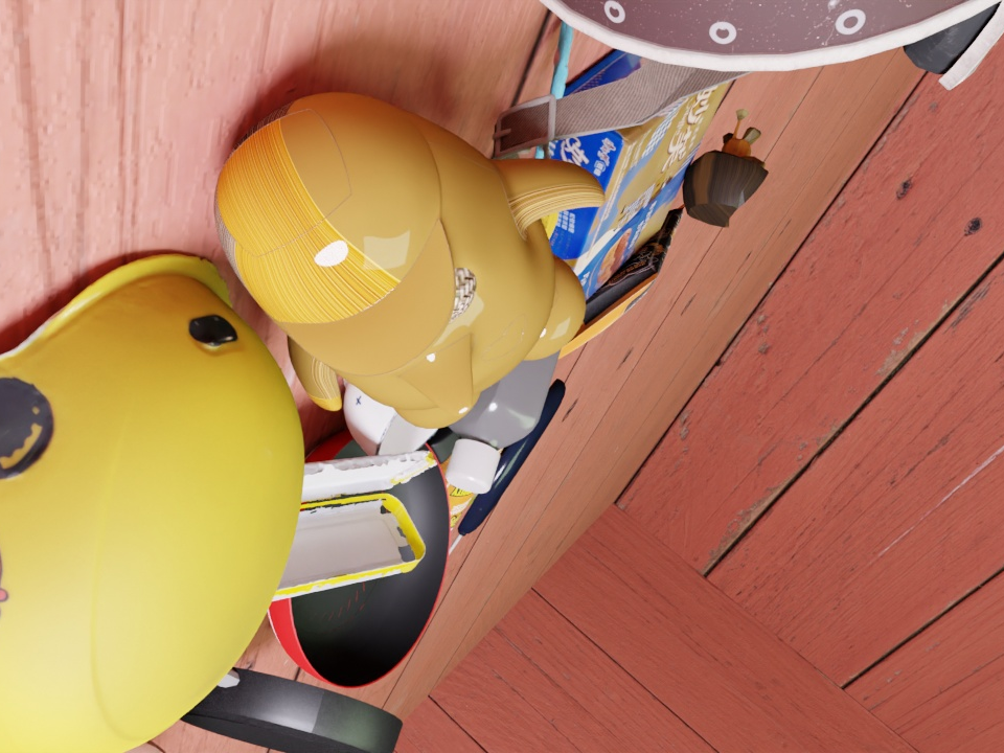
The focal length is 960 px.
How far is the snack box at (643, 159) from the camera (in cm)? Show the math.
Opposite edges: (736, 77), (587, 297)
Physical span ~ 21.2 cm
Apparent span = sqrt((736 - 587)**2 + (297 - 77)**2) = 266 px
Depth = focal length * physical span / apparent span = 960 * 21.2 / 266 = 76.5 cm
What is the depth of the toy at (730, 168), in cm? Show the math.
Opposite edges: (759, 130), (689, 216)
Physical span ~ 9.2 cm
Apparent span = sqrt((759 - 689)**2 + (216 - 130)**2) = 111 px
Depth = focal length * physical span / apparent span = 960 * 9.2 / 111 = 79.6 cm
